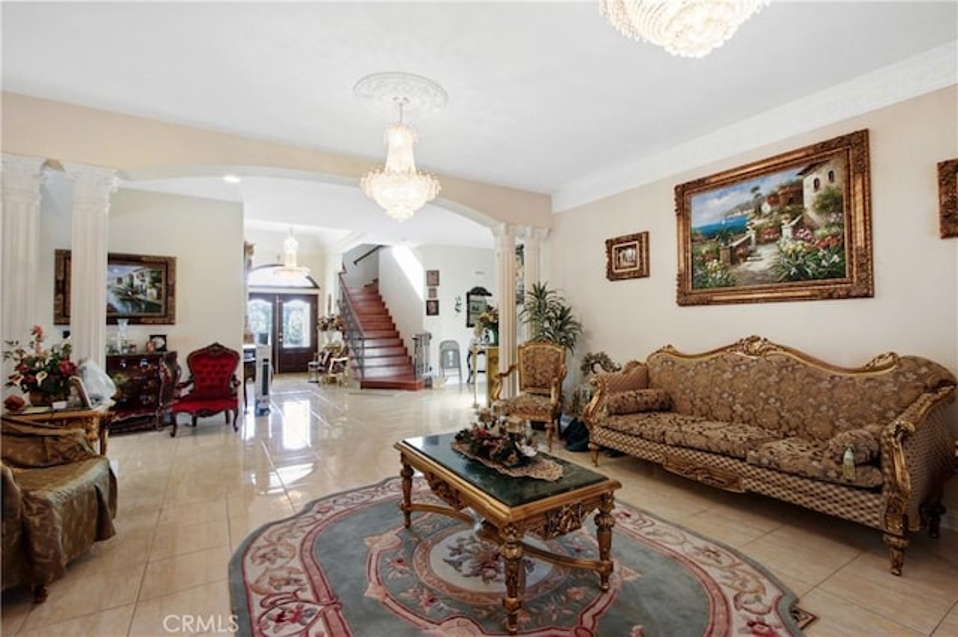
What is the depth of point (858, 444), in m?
2.51
